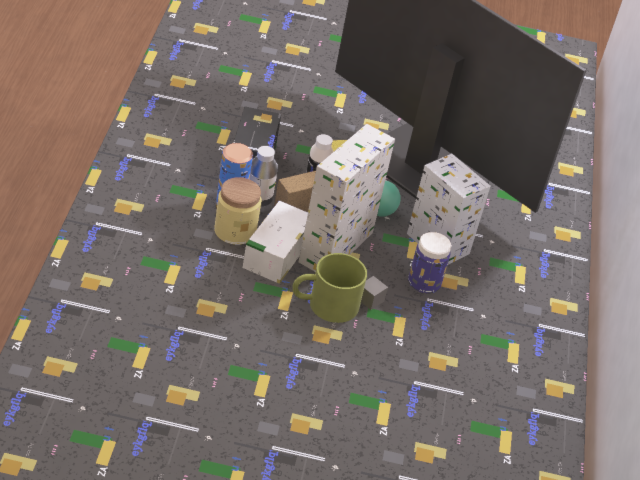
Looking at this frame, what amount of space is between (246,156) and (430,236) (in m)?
0.349

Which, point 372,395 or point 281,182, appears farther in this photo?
point 281,182

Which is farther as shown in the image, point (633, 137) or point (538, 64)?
point (633, 137)

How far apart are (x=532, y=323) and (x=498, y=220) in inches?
10.45

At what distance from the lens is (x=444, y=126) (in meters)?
2.528

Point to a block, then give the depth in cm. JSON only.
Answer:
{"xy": [373, 293], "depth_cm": 230.5}

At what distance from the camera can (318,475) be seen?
204.9 centimetres

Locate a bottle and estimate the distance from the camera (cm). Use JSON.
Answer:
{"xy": [264, 173], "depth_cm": 242.6}

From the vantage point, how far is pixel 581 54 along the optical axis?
3011 mm

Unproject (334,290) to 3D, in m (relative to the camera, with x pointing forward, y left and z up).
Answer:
(2.240, -0.024, -0.084)

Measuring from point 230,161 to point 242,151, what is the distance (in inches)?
1.26

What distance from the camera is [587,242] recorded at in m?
2.542

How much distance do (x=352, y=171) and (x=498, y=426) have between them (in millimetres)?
478

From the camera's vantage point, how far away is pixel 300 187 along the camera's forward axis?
2415 mm

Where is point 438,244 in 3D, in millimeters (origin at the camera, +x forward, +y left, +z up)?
(2323, -203, -8)

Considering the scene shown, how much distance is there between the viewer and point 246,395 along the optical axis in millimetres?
2143

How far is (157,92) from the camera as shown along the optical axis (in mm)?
2681

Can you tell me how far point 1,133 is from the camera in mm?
3905

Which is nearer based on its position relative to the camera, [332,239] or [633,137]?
[332,239]
